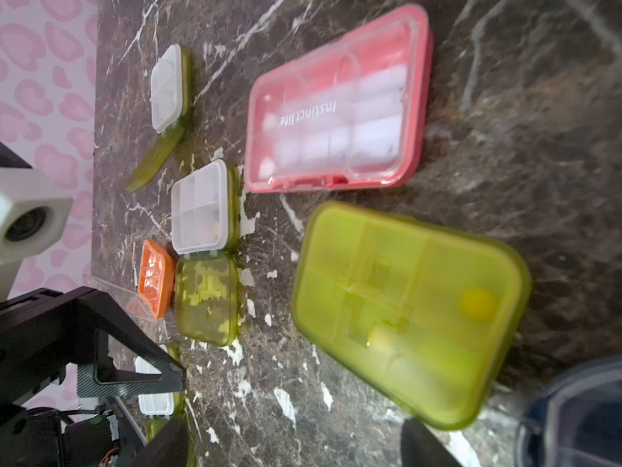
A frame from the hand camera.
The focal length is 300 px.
The distance between the lens and the yellow-green lid at pixel [412, 294] is 119 mm.
The yellow-green lid at pixel [412, 294] is approximately 96 mm in width.
